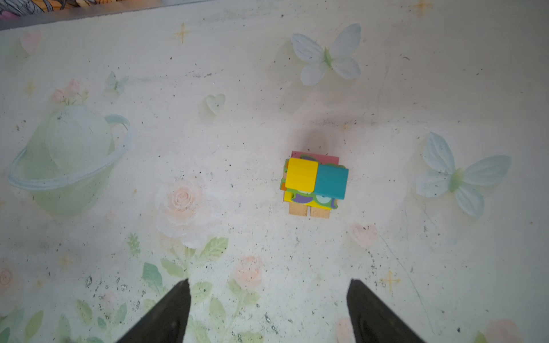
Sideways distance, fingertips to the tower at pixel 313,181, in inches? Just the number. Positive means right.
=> 1.9
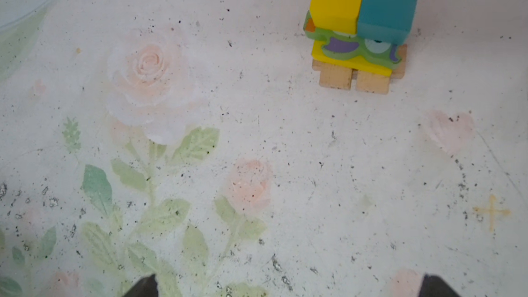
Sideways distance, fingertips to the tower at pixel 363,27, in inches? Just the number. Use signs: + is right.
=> 1.9
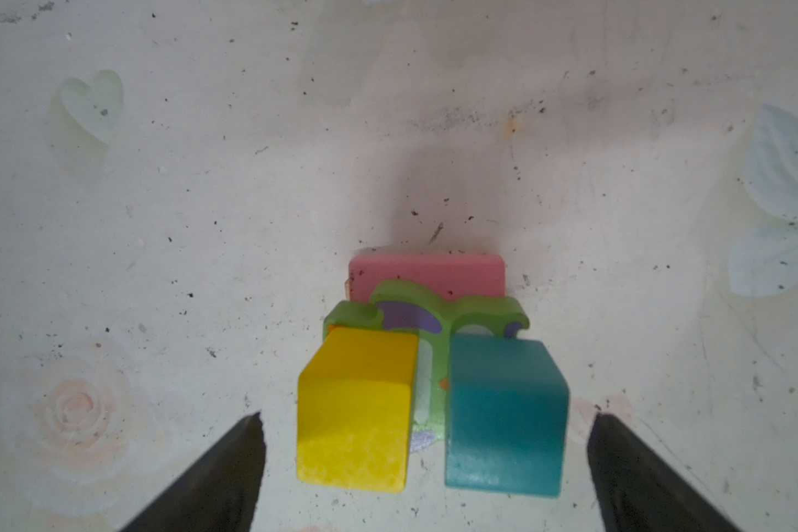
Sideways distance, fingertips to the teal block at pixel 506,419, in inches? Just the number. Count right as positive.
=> 0.8
